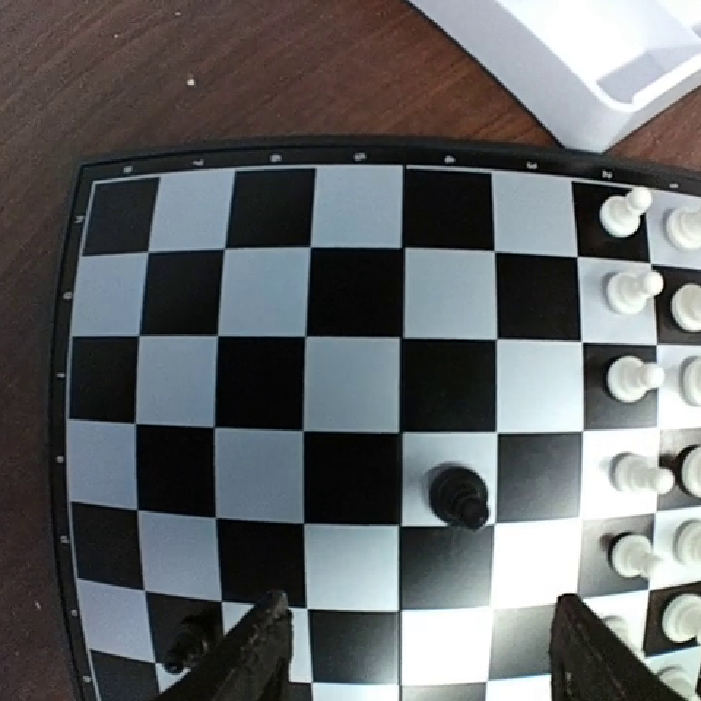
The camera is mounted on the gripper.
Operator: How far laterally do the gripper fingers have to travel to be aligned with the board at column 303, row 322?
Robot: 1.6 inches left.
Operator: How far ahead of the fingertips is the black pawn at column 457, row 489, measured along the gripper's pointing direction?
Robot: About 2.4 inches.
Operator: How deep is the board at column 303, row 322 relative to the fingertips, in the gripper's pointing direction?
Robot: About 3.6 inches.
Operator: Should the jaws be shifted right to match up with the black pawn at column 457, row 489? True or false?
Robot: True.
